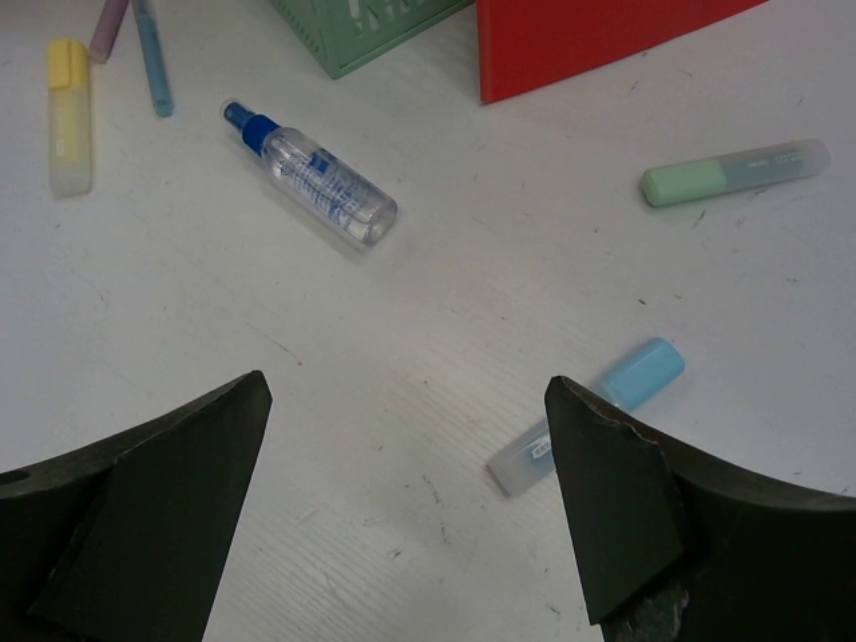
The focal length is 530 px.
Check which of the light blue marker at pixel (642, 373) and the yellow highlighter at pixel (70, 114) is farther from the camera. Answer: yellow highlighter
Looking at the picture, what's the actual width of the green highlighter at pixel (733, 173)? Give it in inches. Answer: 0.9
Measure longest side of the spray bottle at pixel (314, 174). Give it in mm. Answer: 132
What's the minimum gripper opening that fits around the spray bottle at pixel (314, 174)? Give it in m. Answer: 0.036
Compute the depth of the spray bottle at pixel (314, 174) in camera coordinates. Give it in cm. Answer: 30.3
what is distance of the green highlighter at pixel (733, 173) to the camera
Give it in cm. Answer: 31.2
